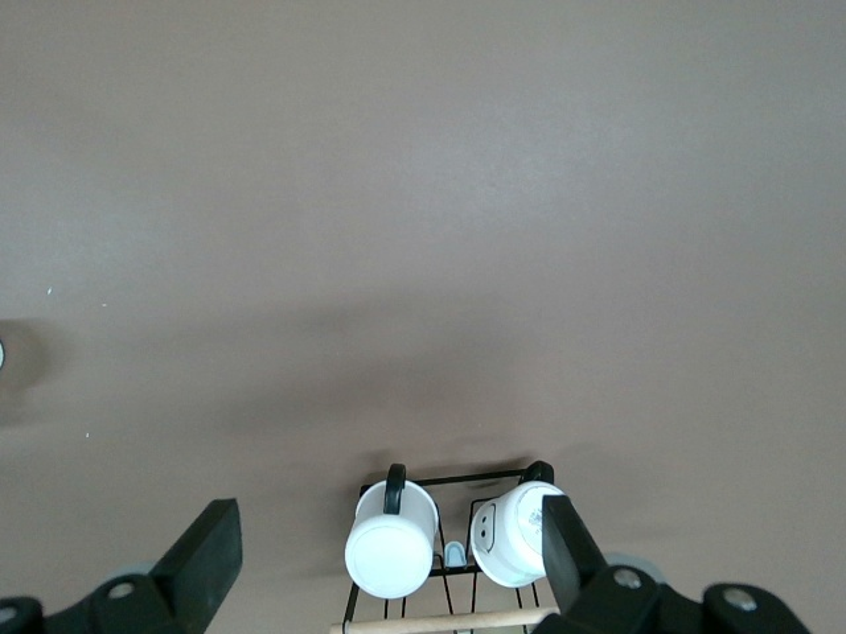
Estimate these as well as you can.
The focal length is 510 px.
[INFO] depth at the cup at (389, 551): 48 cm.
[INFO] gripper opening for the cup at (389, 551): 8 cm.
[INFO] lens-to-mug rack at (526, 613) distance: 48 cm.
